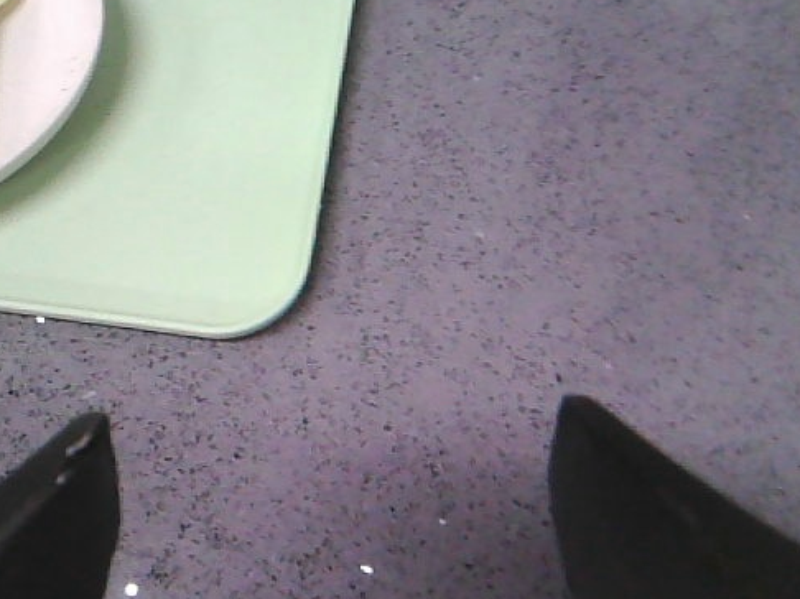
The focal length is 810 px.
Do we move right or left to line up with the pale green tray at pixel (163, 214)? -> left
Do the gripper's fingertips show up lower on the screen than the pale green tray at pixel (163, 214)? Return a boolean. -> true
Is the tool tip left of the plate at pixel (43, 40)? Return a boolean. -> false
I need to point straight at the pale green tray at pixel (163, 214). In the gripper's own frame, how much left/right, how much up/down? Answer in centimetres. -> left by 7.4 cm, then down by 3.6 cm
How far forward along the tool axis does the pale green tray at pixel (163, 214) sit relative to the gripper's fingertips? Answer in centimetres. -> around 22.3 cm
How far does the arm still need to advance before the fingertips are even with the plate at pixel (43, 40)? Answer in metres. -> around 0.289 m
